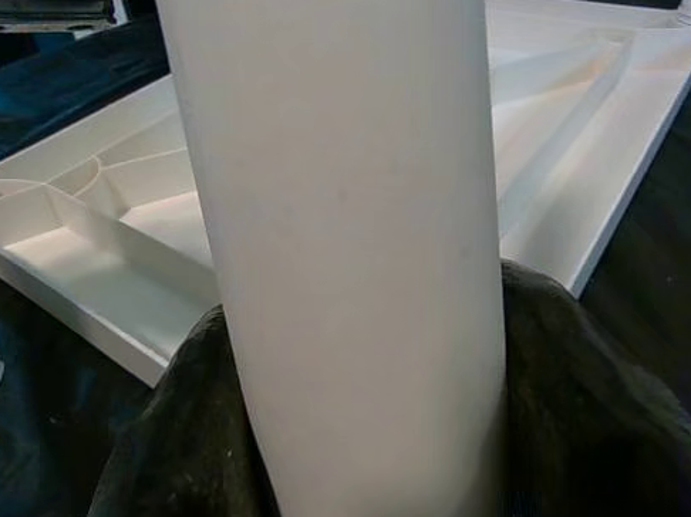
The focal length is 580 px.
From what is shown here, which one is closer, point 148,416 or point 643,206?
point 148,416

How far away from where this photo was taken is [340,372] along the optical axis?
6.0cm

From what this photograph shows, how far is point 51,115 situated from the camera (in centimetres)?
38.9

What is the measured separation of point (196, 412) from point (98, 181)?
280 mm

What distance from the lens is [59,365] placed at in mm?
239

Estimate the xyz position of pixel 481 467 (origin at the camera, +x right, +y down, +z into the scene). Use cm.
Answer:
(1.5, 2.4, 6.7)

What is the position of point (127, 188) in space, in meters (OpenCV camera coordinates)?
(-0.123, -0.040, 0.317)

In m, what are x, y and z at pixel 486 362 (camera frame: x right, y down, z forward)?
(0.016, 0.012, 0.066)

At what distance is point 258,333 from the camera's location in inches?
2.45

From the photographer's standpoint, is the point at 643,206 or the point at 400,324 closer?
the point at 400,324

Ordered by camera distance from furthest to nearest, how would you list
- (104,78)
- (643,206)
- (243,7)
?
(104,78) > (643,206) > (243,7)

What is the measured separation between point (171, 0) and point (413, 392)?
0.05m

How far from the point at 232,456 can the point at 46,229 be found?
0.28 m

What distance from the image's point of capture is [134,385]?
0.23 m

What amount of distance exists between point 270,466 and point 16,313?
0.24 meters

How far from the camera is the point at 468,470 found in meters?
0.07

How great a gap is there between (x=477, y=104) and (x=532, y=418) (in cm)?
3.4

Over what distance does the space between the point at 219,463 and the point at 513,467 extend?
0.03 meters

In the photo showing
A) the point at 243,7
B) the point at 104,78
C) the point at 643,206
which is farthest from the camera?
the point at 104,78

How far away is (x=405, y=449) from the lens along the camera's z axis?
63 millimetres

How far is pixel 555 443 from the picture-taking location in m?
0.06

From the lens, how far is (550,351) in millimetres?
64

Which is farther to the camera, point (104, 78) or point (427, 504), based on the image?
point (104, 78)
